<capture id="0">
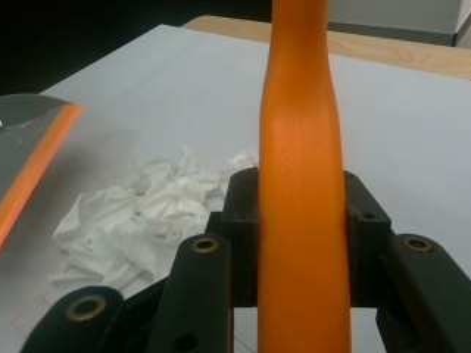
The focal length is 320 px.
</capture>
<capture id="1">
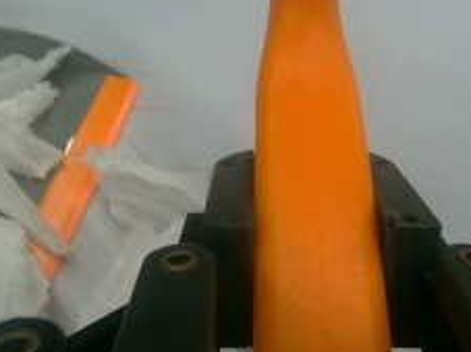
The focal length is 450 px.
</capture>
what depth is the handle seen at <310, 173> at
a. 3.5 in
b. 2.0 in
a.
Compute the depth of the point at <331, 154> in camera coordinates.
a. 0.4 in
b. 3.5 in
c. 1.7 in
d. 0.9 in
b.
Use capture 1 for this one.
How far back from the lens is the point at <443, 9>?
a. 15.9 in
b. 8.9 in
b.
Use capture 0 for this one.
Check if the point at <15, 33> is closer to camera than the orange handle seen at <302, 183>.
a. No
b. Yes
a.
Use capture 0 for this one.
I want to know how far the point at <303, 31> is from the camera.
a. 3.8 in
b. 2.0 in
a.
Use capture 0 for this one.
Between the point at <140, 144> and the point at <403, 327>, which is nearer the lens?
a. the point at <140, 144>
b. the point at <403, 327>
b.
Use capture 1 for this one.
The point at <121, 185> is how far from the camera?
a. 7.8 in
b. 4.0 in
a.
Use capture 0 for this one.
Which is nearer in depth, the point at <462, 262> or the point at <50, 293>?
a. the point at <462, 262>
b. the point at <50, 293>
a.
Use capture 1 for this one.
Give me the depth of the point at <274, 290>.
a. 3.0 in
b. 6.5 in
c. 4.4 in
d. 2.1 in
a.
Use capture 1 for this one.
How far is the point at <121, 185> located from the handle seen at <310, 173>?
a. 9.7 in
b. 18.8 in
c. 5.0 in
c.
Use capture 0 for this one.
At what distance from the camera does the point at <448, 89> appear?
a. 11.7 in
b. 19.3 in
a.
